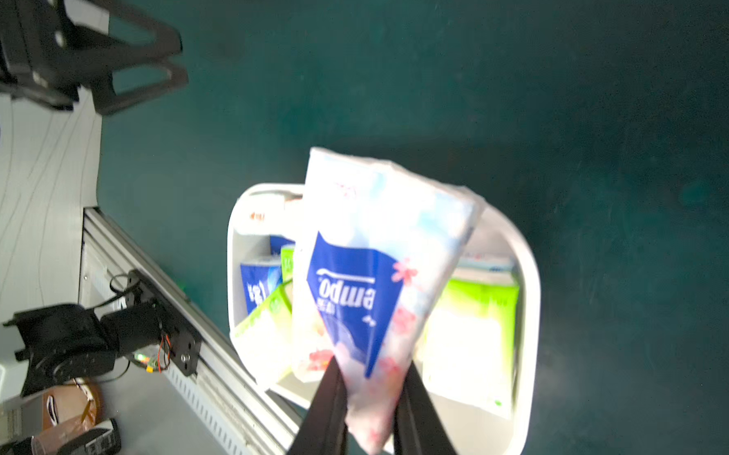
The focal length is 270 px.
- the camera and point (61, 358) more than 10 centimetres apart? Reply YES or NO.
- YES
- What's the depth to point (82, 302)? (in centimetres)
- Approximately 57.6 centimetres.
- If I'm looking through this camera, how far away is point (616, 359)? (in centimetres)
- 18.6 centimetres, roughly.
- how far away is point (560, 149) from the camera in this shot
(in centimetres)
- About 19.0 centimetres from the camera.
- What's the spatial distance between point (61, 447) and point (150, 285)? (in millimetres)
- My estimate is 387 millimetres.
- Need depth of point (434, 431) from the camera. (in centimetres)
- Around 6.5 centimetres.
